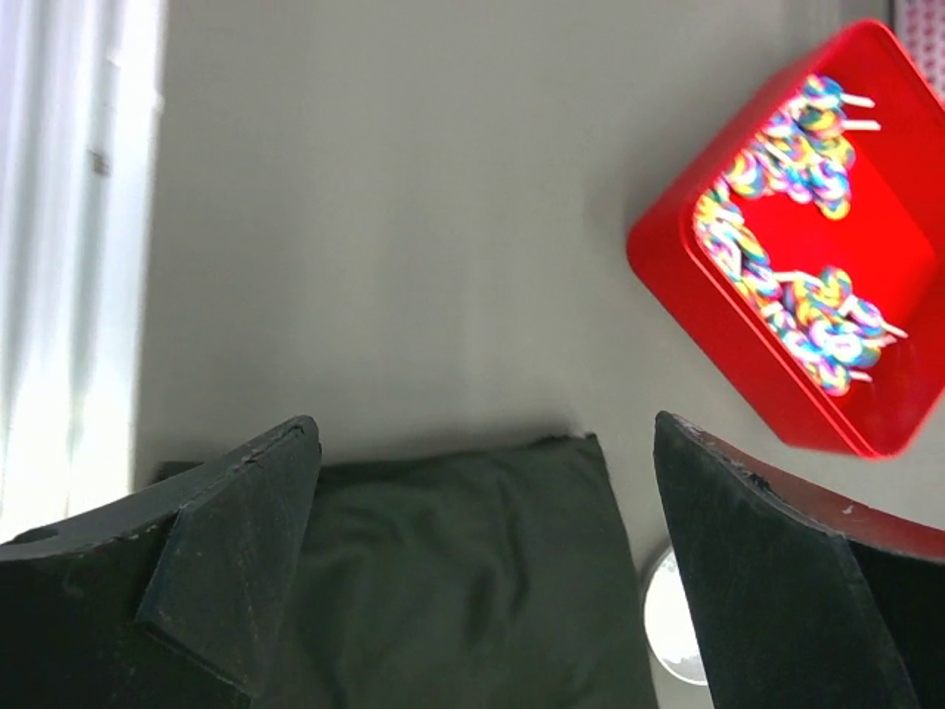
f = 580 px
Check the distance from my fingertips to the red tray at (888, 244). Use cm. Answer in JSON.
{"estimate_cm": 37.2}
